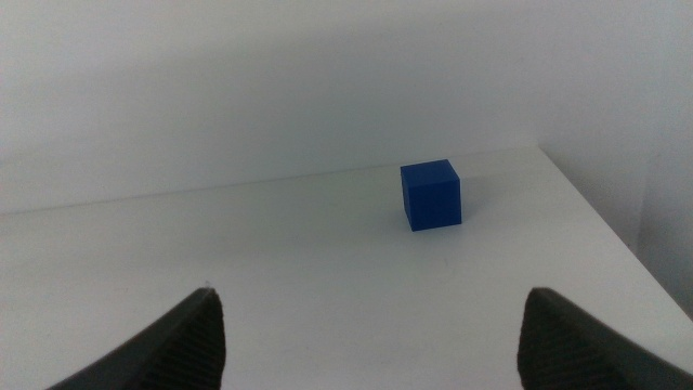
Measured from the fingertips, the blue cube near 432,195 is 362 millimeters away.
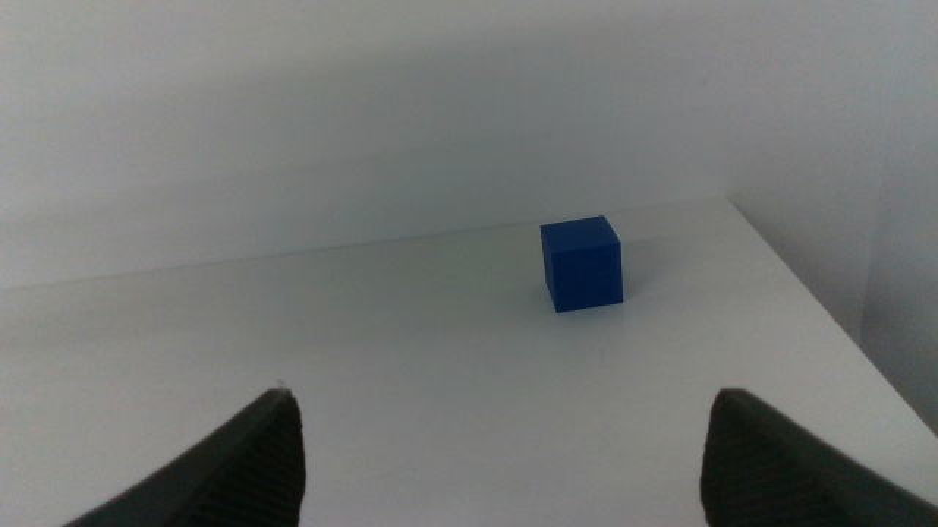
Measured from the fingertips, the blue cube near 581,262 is 360 millimeters away.
